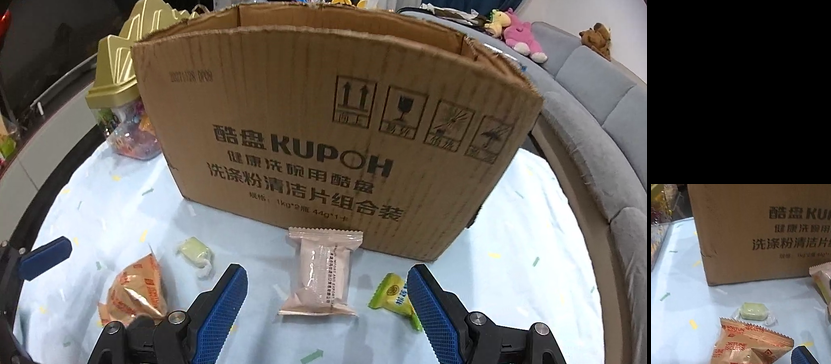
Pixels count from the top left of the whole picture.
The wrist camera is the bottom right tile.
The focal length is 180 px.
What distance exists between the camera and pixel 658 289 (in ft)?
0.698

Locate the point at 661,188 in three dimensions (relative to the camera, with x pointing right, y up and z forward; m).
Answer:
(-0.146, 0.171, 0.295)

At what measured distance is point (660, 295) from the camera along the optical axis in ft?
0.670

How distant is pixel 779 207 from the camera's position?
0.505 ft

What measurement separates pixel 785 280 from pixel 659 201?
257 mm

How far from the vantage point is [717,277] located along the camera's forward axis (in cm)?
20.2

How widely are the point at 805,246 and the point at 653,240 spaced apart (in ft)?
0.707

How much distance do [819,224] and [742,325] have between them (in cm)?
12.6

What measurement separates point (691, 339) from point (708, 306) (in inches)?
1.71

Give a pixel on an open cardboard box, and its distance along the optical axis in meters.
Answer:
[785, 214], 0.160 meters

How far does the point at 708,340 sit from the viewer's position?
159 mm

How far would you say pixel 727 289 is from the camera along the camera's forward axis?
20.9 cm

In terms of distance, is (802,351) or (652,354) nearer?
(802,351)

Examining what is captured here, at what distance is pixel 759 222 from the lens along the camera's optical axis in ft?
0.532

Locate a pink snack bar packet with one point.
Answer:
[826,288]

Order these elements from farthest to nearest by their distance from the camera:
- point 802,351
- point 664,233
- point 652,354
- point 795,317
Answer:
point 664,233 > point 795,317 > point 652,354 > point 802,351

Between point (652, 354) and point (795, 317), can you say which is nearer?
point (652, 354)

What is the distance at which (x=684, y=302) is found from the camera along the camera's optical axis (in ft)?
0.639

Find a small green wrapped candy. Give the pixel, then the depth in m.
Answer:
(752, 310), 0.177 m

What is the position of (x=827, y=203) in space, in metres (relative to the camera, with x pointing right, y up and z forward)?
(0.087, 0.071, 0.154)
